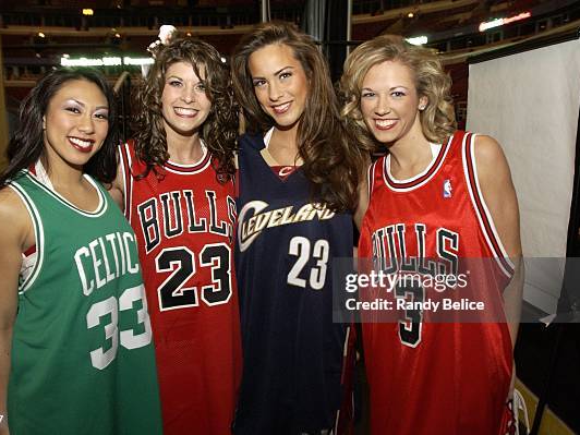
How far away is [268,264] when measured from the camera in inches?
72.9

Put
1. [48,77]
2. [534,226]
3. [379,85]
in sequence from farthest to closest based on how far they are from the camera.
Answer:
[534,226] > [379,85] > [48,77]

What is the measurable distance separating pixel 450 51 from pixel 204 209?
81.0 ft

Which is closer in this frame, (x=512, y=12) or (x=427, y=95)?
(x=427, y=95)

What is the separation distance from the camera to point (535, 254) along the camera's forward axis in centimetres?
216

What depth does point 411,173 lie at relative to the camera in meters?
1.77

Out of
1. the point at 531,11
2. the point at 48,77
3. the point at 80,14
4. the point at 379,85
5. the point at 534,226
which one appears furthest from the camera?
the point at 80,14

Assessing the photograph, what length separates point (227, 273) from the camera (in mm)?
1860

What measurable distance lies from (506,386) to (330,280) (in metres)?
0.75

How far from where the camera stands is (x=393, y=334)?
179 centimetres

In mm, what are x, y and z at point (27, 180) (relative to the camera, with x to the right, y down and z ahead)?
(-828, -117, 1397)

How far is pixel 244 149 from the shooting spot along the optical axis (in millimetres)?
2025

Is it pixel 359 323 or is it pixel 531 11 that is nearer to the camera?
pixel 359 323

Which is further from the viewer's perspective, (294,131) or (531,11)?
(531,11)

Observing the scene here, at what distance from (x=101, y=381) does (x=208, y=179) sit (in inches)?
34.1

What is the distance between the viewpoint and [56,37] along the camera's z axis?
1046 inches

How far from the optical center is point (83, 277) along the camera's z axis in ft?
4.61

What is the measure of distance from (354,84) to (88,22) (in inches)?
1207

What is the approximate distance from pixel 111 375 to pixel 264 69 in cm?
132

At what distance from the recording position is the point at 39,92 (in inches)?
55.9

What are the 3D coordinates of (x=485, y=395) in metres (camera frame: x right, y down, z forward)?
(0.72, 0.65, 1.69)

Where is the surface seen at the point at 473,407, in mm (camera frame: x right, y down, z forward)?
(679, 703, 1703)

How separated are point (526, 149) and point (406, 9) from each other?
25.6m
